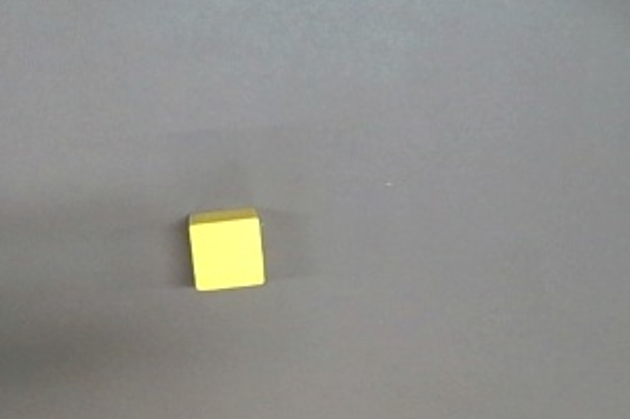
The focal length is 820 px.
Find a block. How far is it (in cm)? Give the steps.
Position in the image: (228, 251)
Endpoints: (187, 254), (265, 245)
Span in pixels = sqrt((265 - 187)**2 + (254 - 245)**2) = 79 px
Actual span ~ 5.5 cm
Depth = focal length * actual span / span in pixels = 820 * 5.5 / 79 = 57.1 cm
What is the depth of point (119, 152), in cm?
60.6
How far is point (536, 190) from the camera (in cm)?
62.6
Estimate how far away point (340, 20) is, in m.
0.591
